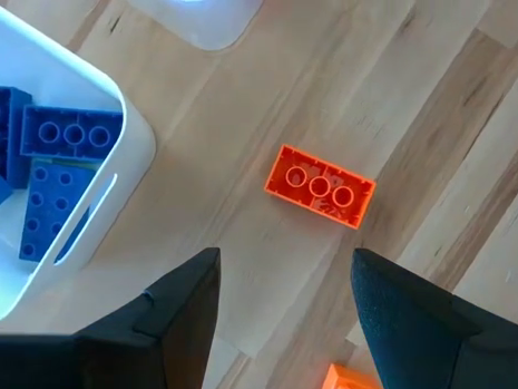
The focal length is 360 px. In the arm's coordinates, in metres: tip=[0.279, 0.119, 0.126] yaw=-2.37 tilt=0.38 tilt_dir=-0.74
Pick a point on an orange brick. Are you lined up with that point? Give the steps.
Orange brick: at (322, 185)
Spot straight below the gripper: (279, 237)
Error right in the image ≈ 0.028 m
Error up in the image ≈ 0.034 m
Image right, in the arm's axes = (cos(yaw), sin(yaw)) = (cos(-2.37), sin(-2.37)) = (-0.717, -0.697)
Image up, in the arm's axes = (-sin(yaw), cos(yaw)) = (0.697, -0.717)
Move = error right · image right + error up · image up = 0.028 · (-0.717, -0.697) + 0.034 · (0.697, -0.717) = (0.004, -0.044) m
New position = tip + move = (0.279, 0.119) + (0.004, -0.044) = (0.283, 0.075) m
Length of the move = √(0.004² + (-0.044)²) = 0.044 m
Lined up (within 0.02 m)? 0.044 ≥ 0.02, so no
